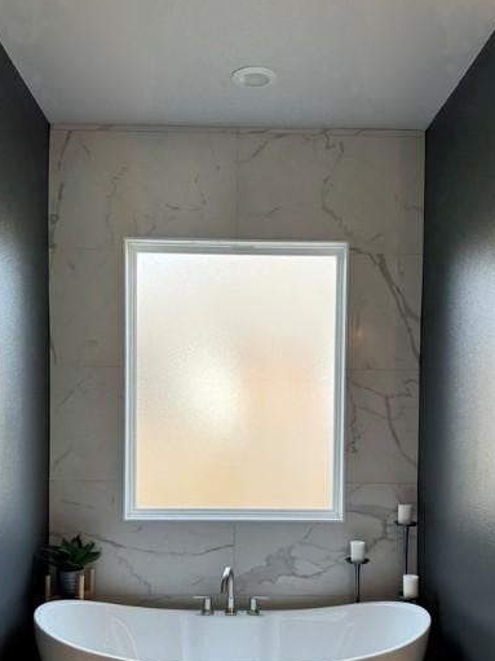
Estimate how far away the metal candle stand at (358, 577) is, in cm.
337.7
